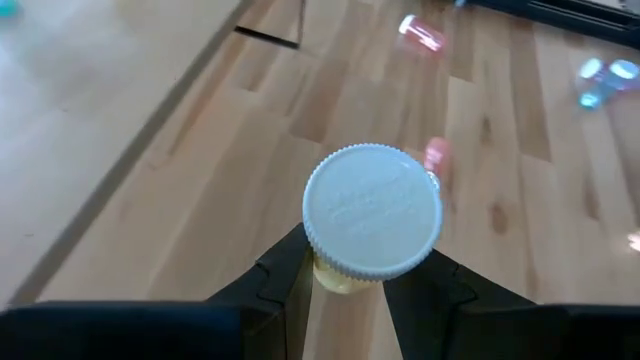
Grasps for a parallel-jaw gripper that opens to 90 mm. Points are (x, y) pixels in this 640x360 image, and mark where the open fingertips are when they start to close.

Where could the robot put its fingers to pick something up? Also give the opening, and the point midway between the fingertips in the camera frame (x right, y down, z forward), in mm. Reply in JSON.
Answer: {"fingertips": [[416, 144], [451, 161]], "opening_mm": 41, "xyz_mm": [122, -33, 354]}

